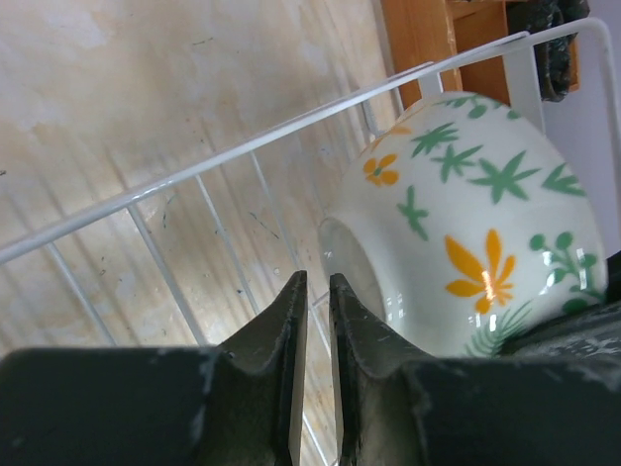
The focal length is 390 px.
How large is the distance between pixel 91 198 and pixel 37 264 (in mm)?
33

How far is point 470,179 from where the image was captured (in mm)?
122

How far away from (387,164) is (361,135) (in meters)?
0.140

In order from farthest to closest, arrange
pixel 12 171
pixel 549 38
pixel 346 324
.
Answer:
pixel 549 38, pixel 12 171, pixel 346 324

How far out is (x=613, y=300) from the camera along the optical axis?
4.42 inches

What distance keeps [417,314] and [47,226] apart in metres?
0.146

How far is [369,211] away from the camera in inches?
5.34

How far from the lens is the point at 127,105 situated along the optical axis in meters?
0.173

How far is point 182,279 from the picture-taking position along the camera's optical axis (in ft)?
0.631

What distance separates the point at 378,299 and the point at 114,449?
0.110 meters

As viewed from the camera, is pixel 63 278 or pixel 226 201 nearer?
pixel 63 278

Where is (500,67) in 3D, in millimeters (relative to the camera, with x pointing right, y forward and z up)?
(156, 312, 136)

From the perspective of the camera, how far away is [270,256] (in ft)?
0.738

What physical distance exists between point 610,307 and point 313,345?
17.1 cm

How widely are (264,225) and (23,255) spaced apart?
4.42 inches

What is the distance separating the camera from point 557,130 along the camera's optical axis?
478 millimetres

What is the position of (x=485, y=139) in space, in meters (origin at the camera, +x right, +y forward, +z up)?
(0.057, 0.124, 0.031)

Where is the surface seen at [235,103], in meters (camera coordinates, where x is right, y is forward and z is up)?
(-0.040, 0.207, 0.069)

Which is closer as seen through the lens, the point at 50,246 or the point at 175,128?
the point at 50,246

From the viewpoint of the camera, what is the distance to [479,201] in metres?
0.120

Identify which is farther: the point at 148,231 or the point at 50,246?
the point at 148,231

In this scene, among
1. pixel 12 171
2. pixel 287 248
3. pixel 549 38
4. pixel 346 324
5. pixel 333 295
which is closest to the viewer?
pixel 346 324

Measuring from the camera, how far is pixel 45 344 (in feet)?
0.515
